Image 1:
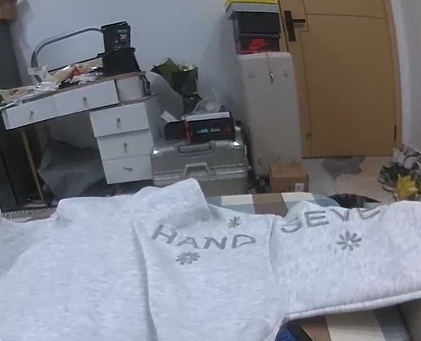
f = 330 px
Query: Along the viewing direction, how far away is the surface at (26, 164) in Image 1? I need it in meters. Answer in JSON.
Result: {"result_m": 1.9}
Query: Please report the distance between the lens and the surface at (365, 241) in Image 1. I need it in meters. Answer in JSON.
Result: {"result_m": 0.4}
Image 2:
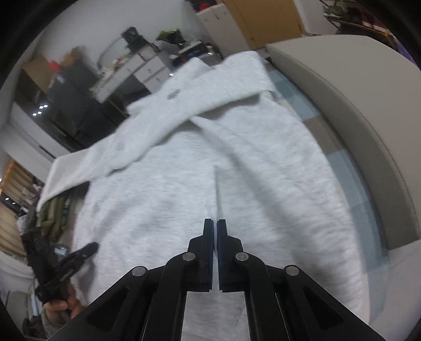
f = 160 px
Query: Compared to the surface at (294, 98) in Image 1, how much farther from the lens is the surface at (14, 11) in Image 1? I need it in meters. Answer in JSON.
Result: {"result_m": 0.3}
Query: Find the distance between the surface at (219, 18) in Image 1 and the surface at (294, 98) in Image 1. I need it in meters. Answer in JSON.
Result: {"result_m": 0.8}
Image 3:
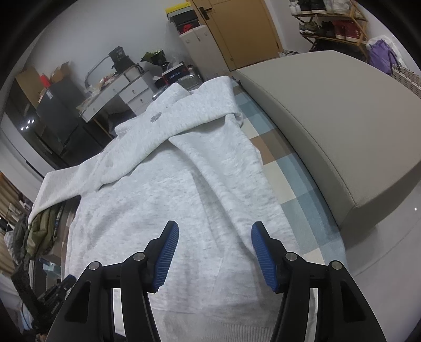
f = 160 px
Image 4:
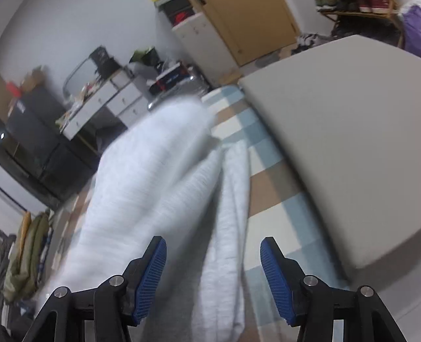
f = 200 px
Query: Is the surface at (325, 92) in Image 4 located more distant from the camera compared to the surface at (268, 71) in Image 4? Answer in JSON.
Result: {"result": false}
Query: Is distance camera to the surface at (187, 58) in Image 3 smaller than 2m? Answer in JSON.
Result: {"result": true}
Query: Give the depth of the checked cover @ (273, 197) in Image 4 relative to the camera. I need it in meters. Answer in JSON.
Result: {"result_m": 0.2}
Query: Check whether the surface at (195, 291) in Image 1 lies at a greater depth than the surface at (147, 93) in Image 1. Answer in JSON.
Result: {"result": false}
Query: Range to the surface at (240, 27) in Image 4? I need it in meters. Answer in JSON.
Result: {"result_m": 1.7}
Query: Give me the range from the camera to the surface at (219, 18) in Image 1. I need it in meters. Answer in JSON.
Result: {"result_m": 1.9}
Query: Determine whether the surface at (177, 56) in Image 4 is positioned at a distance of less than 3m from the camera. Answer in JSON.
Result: {"result": true}
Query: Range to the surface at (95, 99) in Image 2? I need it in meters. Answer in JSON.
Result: {"result_m": 1.4}
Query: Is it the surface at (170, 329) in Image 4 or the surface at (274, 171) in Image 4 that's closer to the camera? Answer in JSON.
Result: {"result": "surface at (170, 329) in Image 4"}
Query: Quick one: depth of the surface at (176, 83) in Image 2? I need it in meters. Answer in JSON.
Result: {"result_m": 0.4}
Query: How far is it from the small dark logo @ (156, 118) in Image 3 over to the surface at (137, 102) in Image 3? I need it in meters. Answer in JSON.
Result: {"result_m": 1.4}
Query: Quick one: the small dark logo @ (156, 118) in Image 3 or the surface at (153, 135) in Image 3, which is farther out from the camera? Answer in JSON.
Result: {"result": "small dark logo @ (156, 118) in Image 3"}
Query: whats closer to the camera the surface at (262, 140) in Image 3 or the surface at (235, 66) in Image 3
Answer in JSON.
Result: {"result": "surface at (262, 140) in Image 3"}
